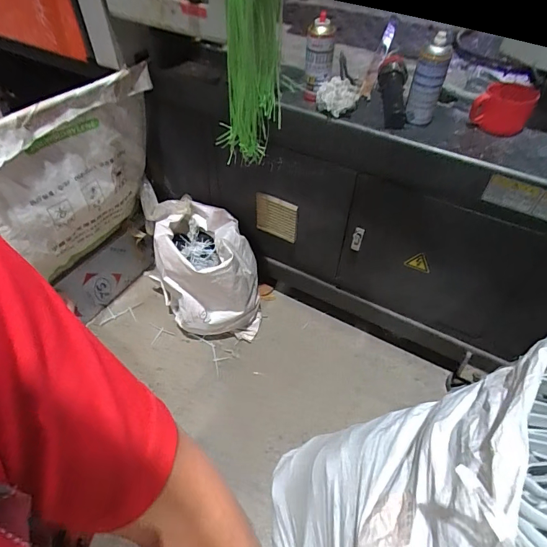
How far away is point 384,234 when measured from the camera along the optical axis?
1155 millimetres

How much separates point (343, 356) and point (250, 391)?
0.349 metres

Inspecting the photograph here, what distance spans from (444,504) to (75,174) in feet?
3.836

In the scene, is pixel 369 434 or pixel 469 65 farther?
pixel 469 65

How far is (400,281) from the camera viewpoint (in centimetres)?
126.0

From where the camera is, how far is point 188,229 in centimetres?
144.9

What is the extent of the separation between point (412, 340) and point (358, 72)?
853 millimetres

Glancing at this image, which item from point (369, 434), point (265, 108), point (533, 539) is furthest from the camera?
point (265, 108)

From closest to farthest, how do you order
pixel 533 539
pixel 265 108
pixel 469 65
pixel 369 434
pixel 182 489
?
pixel 182 489
pixel 533 539
pixel 369 434
pixel 265 108
pixel 469 65

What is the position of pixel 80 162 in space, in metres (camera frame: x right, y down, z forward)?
(-0.560, -0.322, 1.149)

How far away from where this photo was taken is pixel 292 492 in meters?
0.889

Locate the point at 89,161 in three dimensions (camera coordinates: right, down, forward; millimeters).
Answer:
(-544, -331, 1168)

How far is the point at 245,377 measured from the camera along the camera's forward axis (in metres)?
1.356

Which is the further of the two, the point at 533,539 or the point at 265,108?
the point at 265,108

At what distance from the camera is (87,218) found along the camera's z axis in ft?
3.990

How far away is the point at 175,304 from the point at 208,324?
6.70 inches

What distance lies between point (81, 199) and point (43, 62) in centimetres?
44.0

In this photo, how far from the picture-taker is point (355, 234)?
3.748 feet

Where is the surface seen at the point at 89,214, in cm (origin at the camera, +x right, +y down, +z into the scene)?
(-56.3, -18.0, 121.0)

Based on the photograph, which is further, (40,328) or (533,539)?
(533,539)

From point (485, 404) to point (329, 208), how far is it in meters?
0.847

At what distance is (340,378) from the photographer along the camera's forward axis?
1.337 metres

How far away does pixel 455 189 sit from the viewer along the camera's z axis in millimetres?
878
